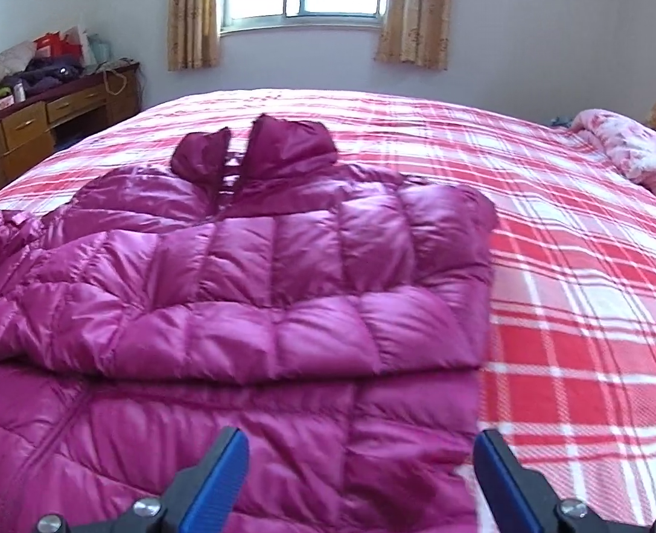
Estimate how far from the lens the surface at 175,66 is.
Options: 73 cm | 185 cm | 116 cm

185 cm

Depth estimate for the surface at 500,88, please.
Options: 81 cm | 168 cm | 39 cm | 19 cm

168 cm

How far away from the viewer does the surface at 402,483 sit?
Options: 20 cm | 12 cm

12 cm

